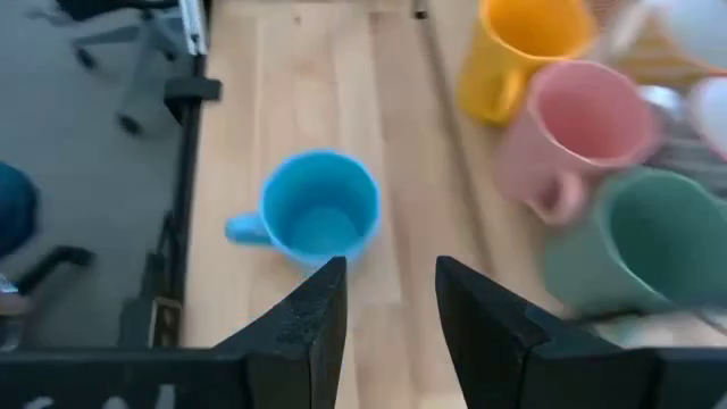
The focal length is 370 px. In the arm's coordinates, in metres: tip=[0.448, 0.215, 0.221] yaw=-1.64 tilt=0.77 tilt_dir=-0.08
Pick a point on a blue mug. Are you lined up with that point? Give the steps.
Blue mug: at (320, 209)
Spot straight below the gripper: (370, 333)
Error right in the picture ≈ -0.046 m
Error up in the picture ≈ 0.108 m
Picture right, in the arm's axes = (cos(yaw), sin(yaw)) = (cos(-1.64), sin(-1.64)) = (-0.069, -0.998)
Picture up, in the arm's axes = (-sin(yaw), cos(yaw)) = (0.998, -0.069)
Move = error right × picture right + error up × picture up = -0.046 × (-0.069, -0.998) + 0.108 × (0.998, -0.069) = (0.111, 0.038) m
New position = tip + move = (0.448, 0.215) + (0.111, 0.038) = (0.559, 0.253) m
Distance to move = √(0.111² + 0.038²) = 0.117 m
Lined up (within 0.02 m)? 0.117 ≥ 0.02, so no
